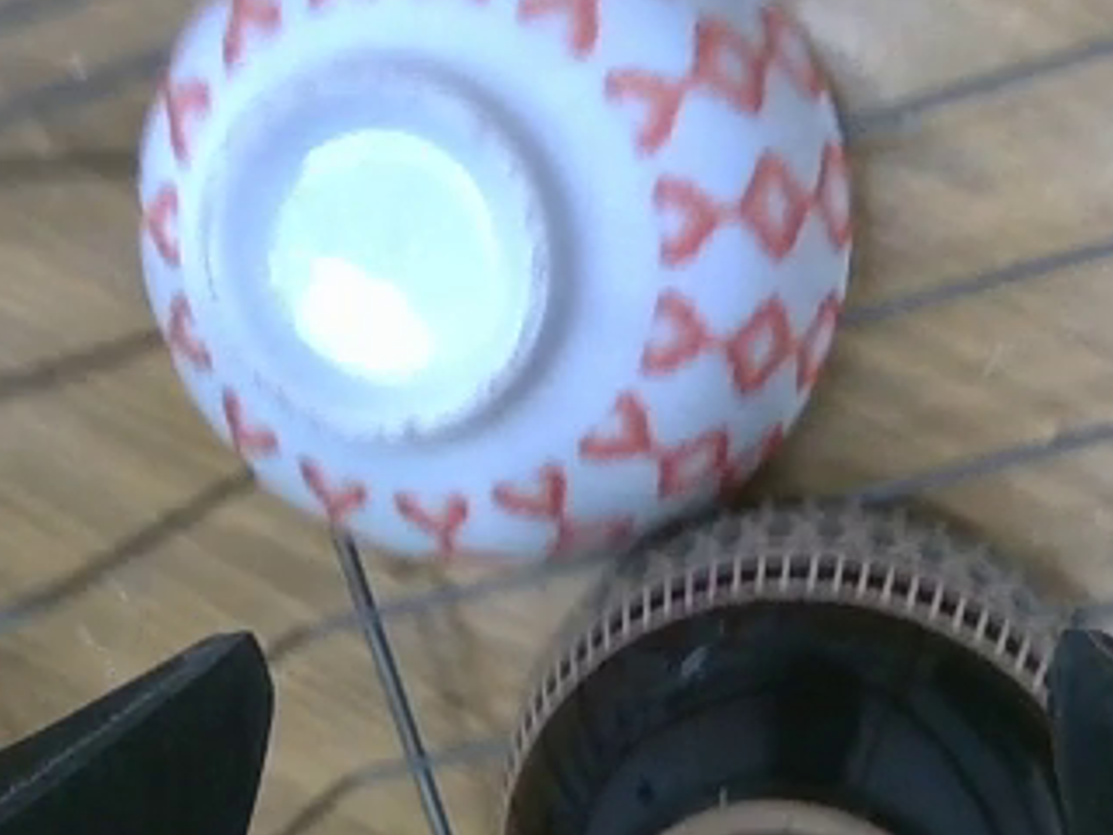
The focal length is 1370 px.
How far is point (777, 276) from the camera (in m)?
0.199
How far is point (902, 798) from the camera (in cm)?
18.4
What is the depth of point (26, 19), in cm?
26.4
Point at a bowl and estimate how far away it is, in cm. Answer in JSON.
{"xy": [495, 186], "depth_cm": 17.6}
